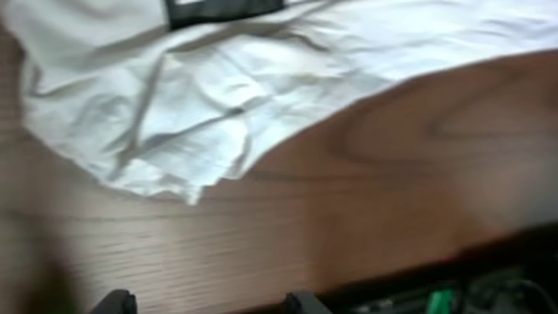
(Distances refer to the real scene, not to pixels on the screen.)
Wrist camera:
Going straight from the spot at <393, 114> to the spot at <24, 202> covers 29.8 cm.
The depth of the spot at <190, 218> is 36.8 cm.
Measured from the camera, the spot at <333, 174> is 41.3 cm away.
The z-distance from the camera to the spot at <492, 282> is 52.7 cm.
The spot at <54, 256> appears at a camera distance of 33.1 cm.
The spot at <54, 256> and the spot at <190, 218> are 10.5 cm apart.
